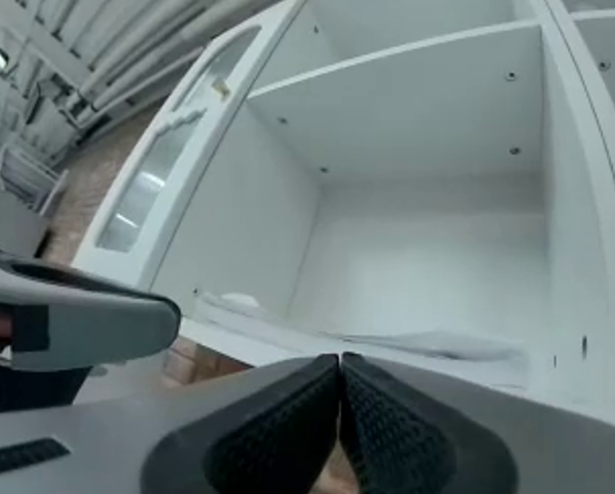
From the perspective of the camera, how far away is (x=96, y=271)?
404mm

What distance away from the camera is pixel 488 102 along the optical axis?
0.945ft

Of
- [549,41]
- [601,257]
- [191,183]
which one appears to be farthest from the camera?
[191,183]

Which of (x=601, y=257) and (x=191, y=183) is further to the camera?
(x=191, y=183)

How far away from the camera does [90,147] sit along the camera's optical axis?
8.202 ft

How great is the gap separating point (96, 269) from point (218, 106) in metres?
0.290

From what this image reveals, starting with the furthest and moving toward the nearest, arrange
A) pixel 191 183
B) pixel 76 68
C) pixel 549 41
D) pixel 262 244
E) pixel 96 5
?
pixel 76 68, pixel 96 5, pixel 262 244, pixel 191 183, pixel 549 41

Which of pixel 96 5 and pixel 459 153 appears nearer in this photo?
pixel 459 153

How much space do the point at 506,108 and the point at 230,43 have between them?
0.568 metres

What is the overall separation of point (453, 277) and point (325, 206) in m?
0.262

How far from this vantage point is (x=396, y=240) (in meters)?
0.453

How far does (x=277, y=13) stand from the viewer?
0.496 metres

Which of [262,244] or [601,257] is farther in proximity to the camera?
[262,244]

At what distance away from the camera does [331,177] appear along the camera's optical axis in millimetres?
533

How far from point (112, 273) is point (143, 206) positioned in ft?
0.345

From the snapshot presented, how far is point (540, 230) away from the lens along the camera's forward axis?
13.28 inches

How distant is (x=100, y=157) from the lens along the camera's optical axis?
205.4 cm

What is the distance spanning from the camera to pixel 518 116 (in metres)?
0.288

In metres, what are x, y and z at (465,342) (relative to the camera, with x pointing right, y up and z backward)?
(0.092, -0.059, -0.167)

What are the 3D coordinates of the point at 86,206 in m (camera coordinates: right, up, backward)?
(-1.363, 0.209, -1.694)

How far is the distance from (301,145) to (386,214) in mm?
177

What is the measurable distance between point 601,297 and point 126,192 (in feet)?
1.952

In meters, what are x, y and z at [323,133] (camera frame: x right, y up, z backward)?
(0.022, 0.167, -0.429)
